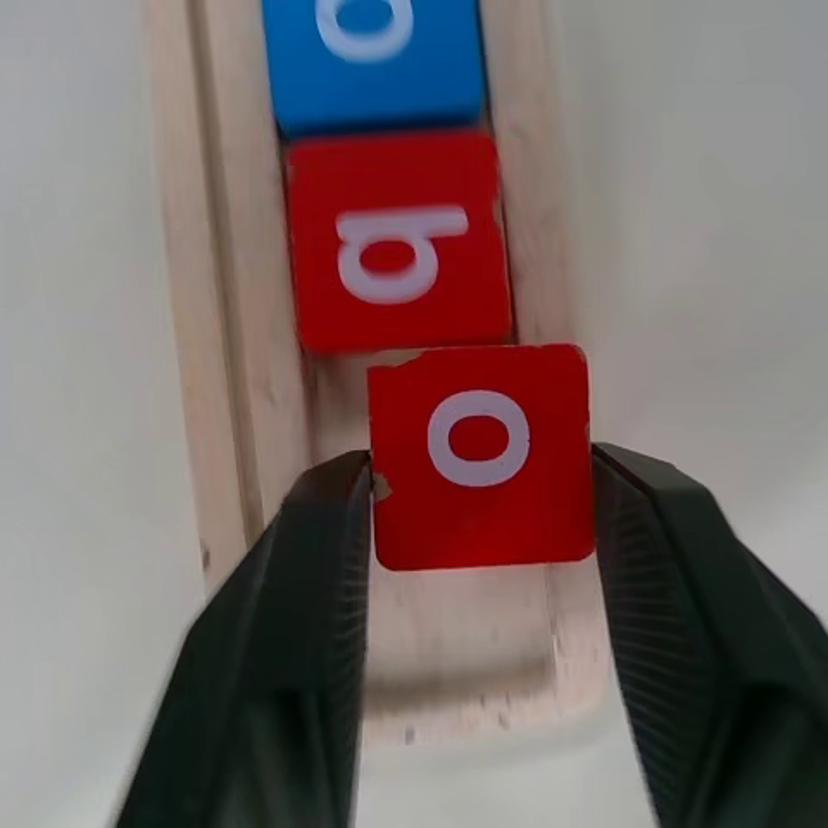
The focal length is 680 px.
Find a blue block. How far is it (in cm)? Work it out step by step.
Pixel: (357, 64)
Opposite edges: (270, 69), (481, 52)
Size in pixels = sqrt((481 - 270)^2 + (69 - 52)^2) = 212 px
Physical size ≈ 3.2 cm
Distance from the camera = focal length * physical size / size in pixels = 680 * 3.2 / 212 = 10.3 cm
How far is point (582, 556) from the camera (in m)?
0.10
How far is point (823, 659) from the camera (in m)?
0.06
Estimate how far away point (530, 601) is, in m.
0.11
